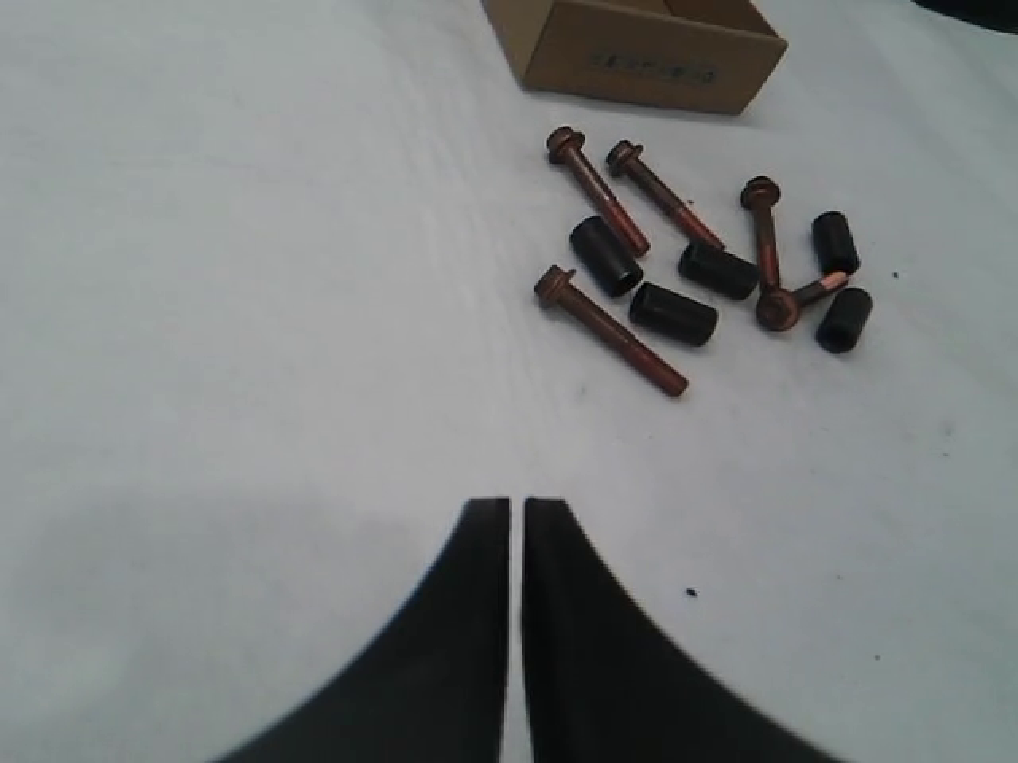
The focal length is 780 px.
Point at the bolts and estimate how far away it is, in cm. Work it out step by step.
Position in the image: (613, 333)
Opposite edges: (541, 276), (686, 379)
Apparent span = √((686 - 541)² + (379 - 276)²) = 178 px
True span ≈ 7.6 cm
Depth = focal length · true span / apparent span = 780 · 7.6 / 178 = 33.3 cm
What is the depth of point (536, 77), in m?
0.435
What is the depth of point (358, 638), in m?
0.237
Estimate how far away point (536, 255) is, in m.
0.367
